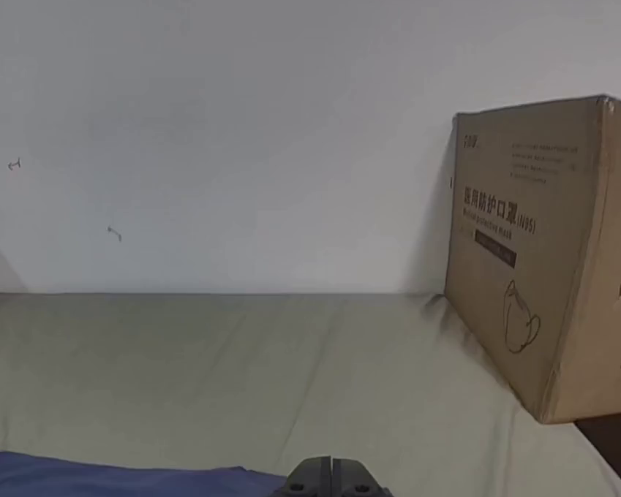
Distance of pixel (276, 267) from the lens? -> 113.6 centimetres.
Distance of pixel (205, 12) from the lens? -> 96.6 centimetres.
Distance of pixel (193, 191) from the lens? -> 108.2 centimetres.
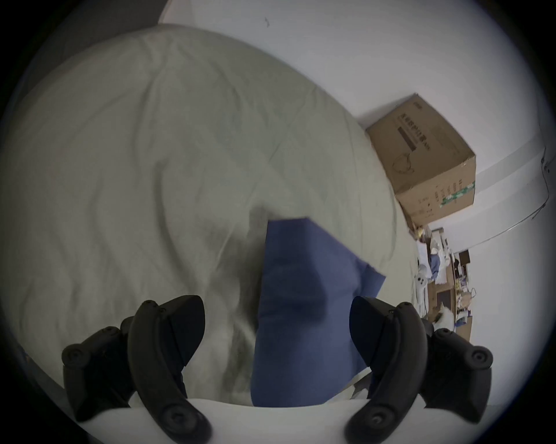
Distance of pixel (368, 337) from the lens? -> 6.7 centimetres.
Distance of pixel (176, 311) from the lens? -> 6.2 centimetres.
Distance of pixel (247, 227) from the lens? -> 16.2 centimetres.
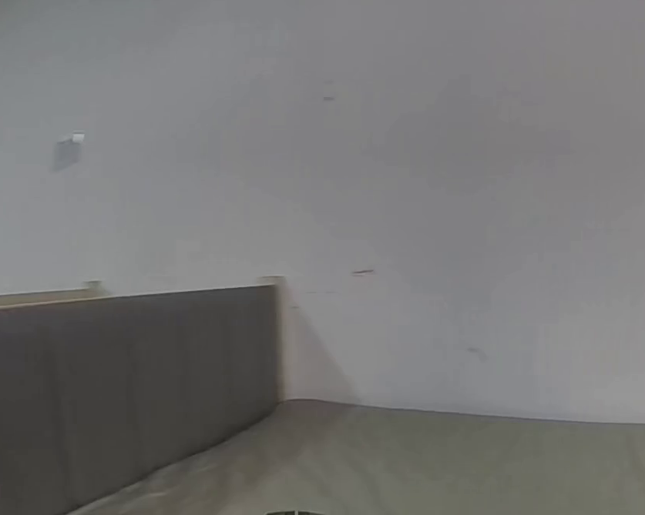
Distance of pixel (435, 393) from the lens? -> 120.0 centimetres.
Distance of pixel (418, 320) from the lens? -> 123.2 centimetres.
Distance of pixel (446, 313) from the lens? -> 120.2 centimetres.
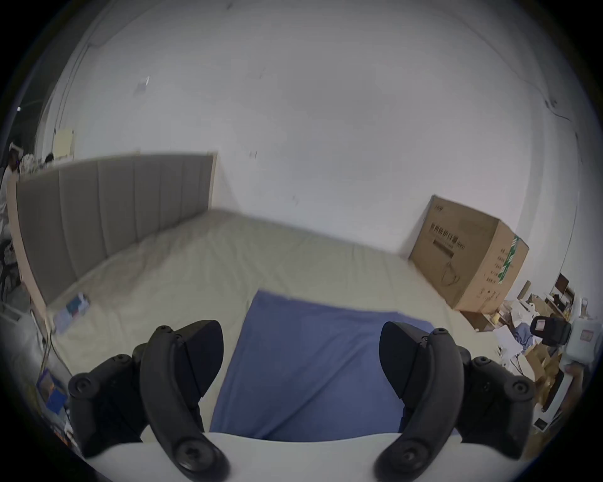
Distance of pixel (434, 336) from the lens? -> 5.9 centimetres.
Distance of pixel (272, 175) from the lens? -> 108.3 centimetres.
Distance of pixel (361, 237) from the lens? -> 119.8 centimetres.
